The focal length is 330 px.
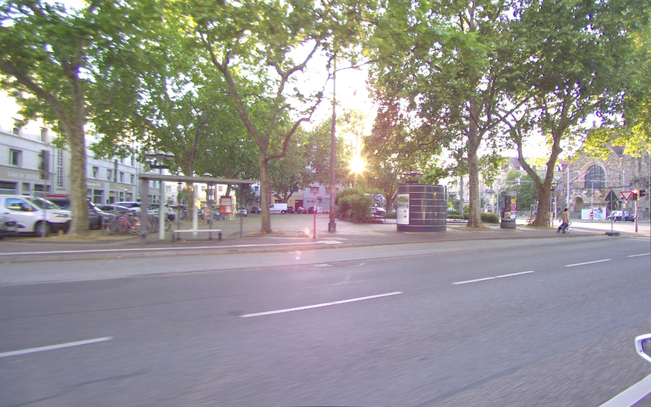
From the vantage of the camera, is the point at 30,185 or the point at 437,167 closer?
the point at 437,167

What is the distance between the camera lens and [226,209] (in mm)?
14666

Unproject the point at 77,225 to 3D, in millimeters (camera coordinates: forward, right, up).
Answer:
(13607, -10226, -765)

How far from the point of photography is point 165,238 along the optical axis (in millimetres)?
13738

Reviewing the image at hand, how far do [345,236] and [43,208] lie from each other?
13.2 metres

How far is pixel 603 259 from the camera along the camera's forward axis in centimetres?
1004

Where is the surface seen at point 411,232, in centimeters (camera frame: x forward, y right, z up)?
(1879, 472, -143)

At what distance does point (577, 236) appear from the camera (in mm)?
19114

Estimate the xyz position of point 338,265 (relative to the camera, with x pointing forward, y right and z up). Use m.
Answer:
(9.33, 0.30, -1.60)

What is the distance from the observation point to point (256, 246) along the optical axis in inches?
487

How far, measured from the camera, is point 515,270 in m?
8.15

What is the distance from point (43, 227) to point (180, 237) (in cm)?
617

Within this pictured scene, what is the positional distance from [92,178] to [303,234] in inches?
1751

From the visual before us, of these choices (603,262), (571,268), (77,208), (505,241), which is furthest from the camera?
(505,241)

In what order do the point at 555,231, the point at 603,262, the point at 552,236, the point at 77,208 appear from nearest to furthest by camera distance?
the point at 603,262 → the point at 77,208 → the point at 552,236 → the point at 555,231

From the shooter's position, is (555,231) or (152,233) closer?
(152,233)

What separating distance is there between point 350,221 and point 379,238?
11.6m

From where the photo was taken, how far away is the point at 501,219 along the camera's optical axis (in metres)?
26.3

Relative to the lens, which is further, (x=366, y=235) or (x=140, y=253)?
(x=366, y=235)

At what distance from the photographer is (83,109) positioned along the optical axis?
14318 mm

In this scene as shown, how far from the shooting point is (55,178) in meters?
39.7

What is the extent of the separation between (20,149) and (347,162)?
46.1m

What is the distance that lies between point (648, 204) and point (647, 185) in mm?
14303
